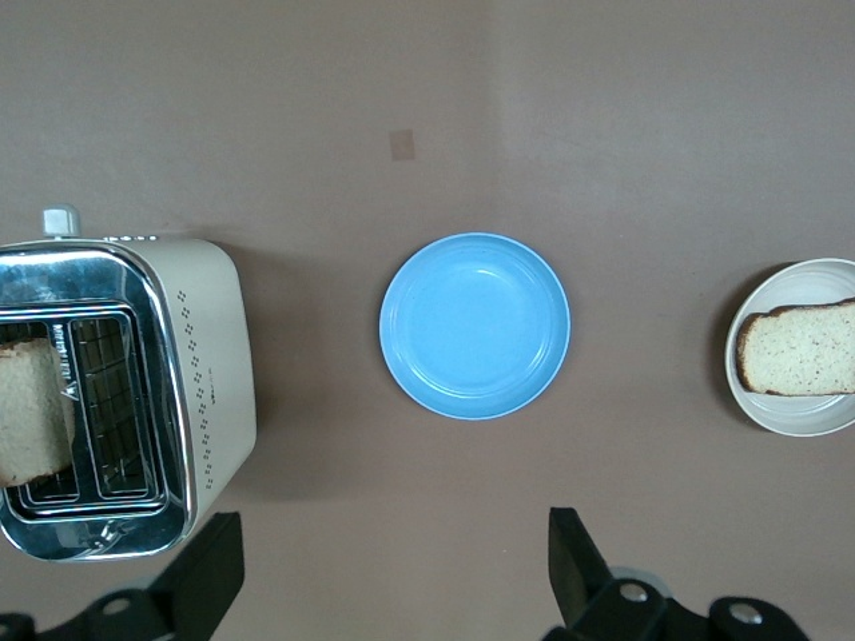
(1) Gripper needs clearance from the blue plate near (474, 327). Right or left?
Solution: left
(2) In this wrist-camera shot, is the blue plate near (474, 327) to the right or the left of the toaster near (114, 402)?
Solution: right
